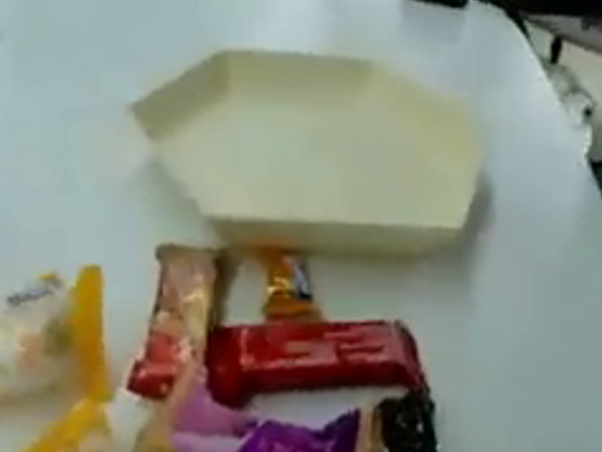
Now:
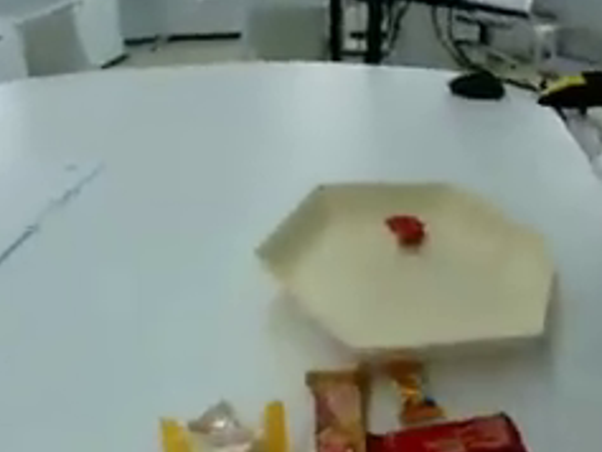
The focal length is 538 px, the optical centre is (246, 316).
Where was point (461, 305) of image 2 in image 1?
[365, 192]
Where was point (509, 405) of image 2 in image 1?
[407, 314]
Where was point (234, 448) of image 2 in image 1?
[34, 321]
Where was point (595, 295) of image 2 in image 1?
[535, 209]
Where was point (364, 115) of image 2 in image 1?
[302, 1]
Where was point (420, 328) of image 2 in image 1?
[309, 210]
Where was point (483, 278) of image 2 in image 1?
[400, 167]
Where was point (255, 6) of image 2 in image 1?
out of view
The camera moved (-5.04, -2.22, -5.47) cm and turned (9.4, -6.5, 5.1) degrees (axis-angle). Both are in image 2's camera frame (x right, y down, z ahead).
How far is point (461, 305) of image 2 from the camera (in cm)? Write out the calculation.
Match in image 1: (365, 192)
Lens distortion: too large to triangulate
Estimated depth ~ 34.9 cm
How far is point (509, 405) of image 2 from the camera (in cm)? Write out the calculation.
Match in image 1: (407, 314)
Lens distortion: too large to triangulate
Estimated depth ~ 28.6 cm
